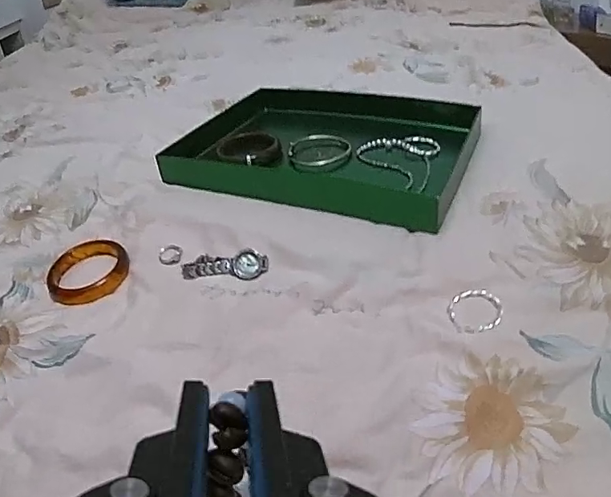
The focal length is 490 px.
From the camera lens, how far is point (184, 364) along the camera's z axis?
306 mm

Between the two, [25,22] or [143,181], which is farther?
[25,22]

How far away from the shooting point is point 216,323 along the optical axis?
33.5 cm

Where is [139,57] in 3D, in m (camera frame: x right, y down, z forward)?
(-0.379, -0.456, 1.055)

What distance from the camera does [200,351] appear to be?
315mm

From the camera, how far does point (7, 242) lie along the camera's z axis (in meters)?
0.443

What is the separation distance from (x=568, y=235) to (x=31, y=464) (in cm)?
42.3

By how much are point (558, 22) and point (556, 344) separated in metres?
1.586

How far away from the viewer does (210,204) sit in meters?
0.462

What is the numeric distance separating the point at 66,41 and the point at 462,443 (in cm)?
169.3

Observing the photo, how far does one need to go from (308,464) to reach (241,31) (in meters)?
1.180

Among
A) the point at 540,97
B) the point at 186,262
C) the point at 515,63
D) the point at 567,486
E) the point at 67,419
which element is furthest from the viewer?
the point at 515,63

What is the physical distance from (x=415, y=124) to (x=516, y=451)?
420mm

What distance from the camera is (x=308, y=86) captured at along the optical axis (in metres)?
0.713

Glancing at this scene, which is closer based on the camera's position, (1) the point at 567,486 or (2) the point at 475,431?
(1) the point at 567,486

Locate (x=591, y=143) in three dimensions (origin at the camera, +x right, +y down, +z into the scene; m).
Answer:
(0.333, -0.120, 0.489)

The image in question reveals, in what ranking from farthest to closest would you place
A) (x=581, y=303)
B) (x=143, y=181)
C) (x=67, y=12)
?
(x=67, y=12), (x=143, y=181), (x=581, y=303)

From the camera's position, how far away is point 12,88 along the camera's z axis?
1.081m

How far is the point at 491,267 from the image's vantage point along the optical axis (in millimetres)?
349

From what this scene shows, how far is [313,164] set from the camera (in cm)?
49.0

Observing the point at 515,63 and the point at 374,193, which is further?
the point at 515,63

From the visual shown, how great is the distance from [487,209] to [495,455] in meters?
0.229

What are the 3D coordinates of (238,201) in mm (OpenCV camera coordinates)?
(-62, -44, 459)
